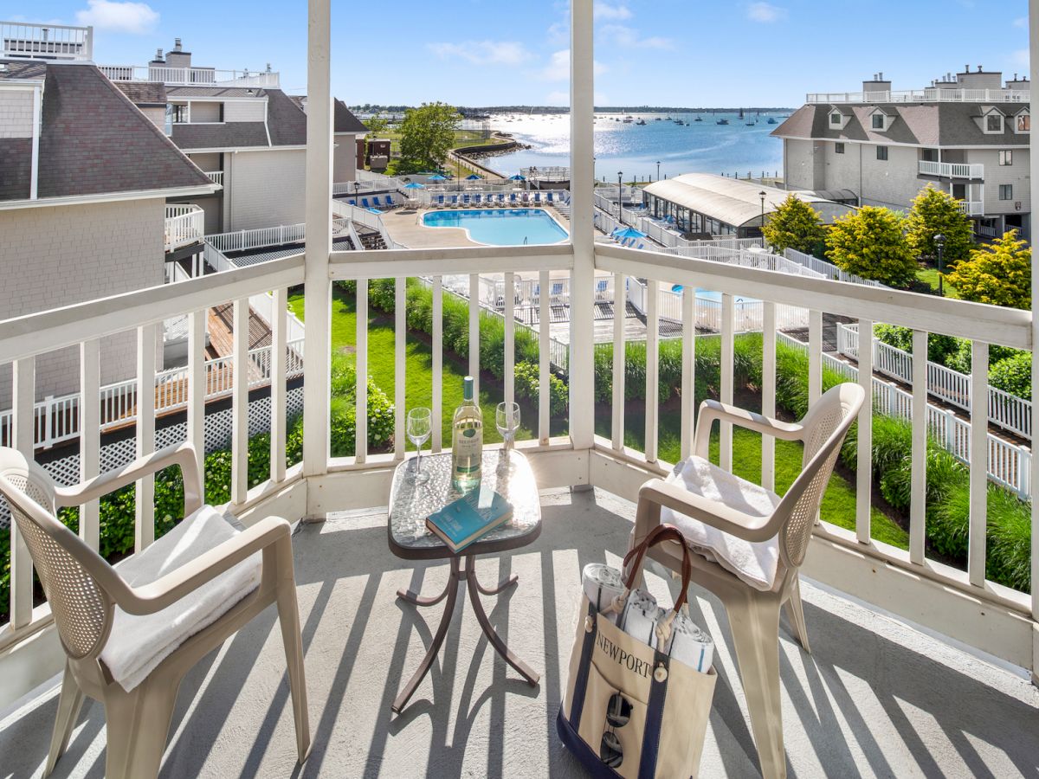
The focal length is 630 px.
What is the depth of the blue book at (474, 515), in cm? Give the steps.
Opposite edges: (438, 537), (503, 497)
Actual size: about 19.2 cm
Size in pixels = sqrt((503 - 438)^2 + (537 - 497)^2) = 76 px
Distance = focal length * actual size / size in pixels = 630 * 19.2 / 76 = 159.2 cm
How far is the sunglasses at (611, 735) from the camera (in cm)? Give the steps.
Opposite edges: (621, 694), (609, 767)
Actual size: about 15.2 cm
Size in pixels = sqrt((621 - 609)^2 + (767 - 694)^2) = 74 px
Distance = focal length * actual size / size in pixels = 630 * 15.2 / 74 = 129.4 cm
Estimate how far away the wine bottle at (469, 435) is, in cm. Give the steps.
Opposite edges: (466, 376), (466, 493)
Actual size: about 33.8 cm
Size in pixels = 493 - 376 = 117 px
Distance = focal length * actual size / size in pixels = 630 * 33.8 / 117 = 182.0 cm
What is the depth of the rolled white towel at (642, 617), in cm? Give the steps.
Opposite edges: (647, 590), (636, 639)
Actual size: about 9.8 cm
Size in pixels = sqrt((647 - 636)^2 + (639 - 590)^2) = 50 px
Distance = focal length * actual size / size in pixels = 630 * 9.8 / 50 = 123.5 cm
